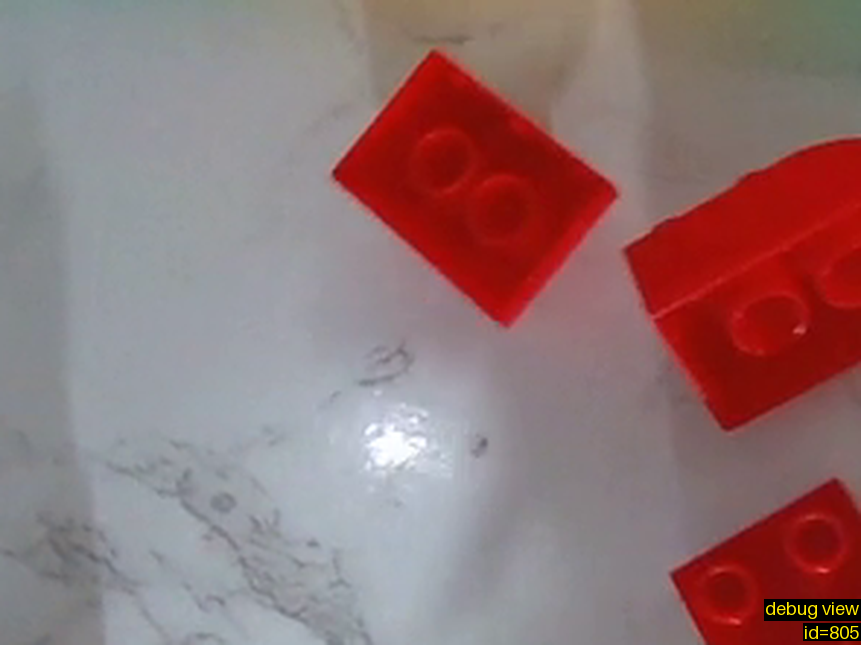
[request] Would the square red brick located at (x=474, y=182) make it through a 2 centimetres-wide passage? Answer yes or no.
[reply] No.
